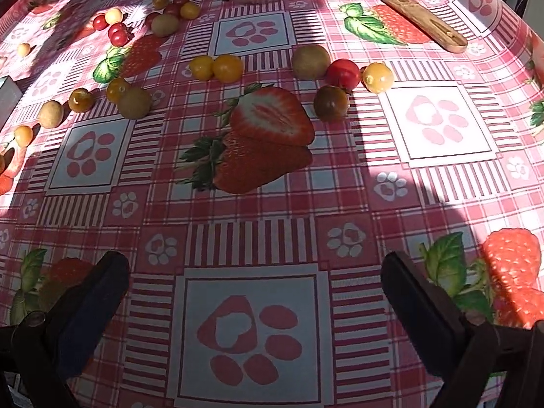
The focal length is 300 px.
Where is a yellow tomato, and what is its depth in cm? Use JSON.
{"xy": [227, 65], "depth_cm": 20.4}
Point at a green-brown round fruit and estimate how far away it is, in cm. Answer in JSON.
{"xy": [330, 105], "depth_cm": 16.9}
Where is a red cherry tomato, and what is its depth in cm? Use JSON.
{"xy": [344, 74], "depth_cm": 18.1}
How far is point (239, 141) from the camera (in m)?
0.18
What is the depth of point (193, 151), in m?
0.19
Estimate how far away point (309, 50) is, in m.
0.19
